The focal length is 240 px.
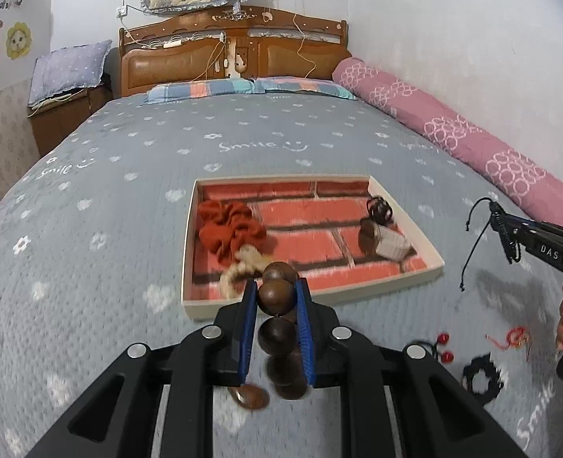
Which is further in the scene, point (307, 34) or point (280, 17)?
point (307, 34)

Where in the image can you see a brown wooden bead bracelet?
(276, 297)

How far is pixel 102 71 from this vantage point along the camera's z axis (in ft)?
3.479

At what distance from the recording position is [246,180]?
1.343ft

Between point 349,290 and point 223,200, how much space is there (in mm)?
260

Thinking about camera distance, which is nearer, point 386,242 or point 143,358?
point 143,358

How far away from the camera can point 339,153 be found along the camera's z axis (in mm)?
621

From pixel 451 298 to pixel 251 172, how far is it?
42.8 cm

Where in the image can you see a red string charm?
[510,337]

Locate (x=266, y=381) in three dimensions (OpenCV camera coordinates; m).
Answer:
(-0.013, 0.142, 0.197)

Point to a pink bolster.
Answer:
(454, 120)

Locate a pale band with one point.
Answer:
[385,241]

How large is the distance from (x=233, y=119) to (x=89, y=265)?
0.713 meters

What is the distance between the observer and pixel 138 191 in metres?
0.417

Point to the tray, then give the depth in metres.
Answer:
(433, 251), 0.306 metres

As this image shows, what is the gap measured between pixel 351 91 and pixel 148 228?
1.561 metres

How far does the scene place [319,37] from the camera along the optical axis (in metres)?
1.518

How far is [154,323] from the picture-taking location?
0.227 m

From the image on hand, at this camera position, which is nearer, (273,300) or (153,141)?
(273,300)

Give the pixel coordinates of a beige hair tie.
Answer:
(236, 271)

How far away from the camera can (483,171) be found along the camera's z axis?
64.4 centimetres

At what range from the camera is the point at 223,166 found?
51.0 cm

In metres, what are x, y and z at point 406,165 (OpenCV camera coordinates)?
(0.347, -0.175, 0.605)
